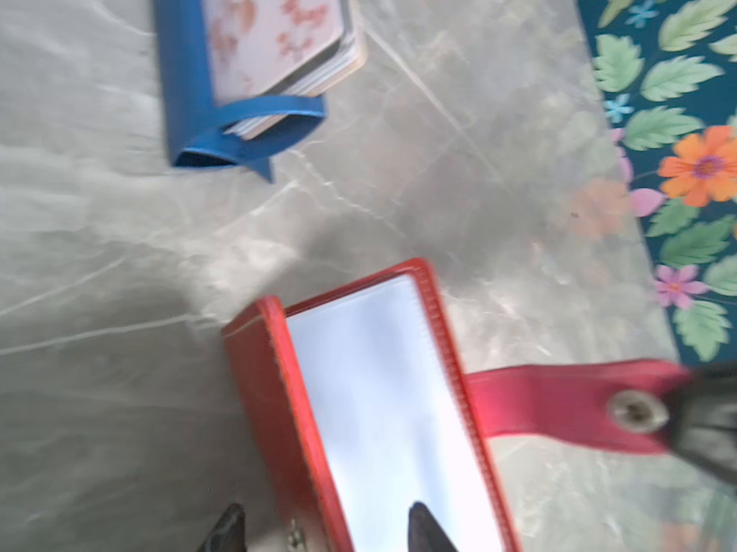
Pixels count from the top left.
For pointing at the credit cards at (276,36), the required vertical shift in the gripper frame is up.
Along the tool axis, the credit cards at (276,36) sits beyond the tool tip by 3.2 in.
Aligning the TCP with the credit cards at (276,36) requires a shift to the left.
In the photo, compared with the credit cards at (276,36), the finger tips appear lower.
